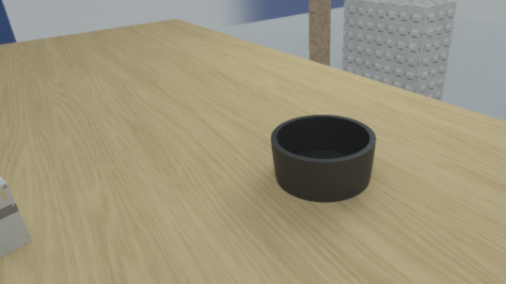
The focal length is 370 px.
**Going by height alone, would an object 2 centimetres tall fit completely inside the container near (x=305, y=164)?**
Yes.

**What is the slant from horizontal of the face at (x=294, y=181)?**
About 86°.

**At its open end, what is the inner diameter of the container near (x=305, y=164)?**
About 7 centimetres.

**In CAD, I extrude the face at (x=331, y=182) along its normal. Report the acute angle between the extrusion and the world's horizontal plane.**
About 4°.

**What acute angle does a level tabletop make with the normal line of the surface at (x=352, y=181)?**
About 4°.

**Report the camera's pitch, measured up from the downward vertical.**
About 62°.

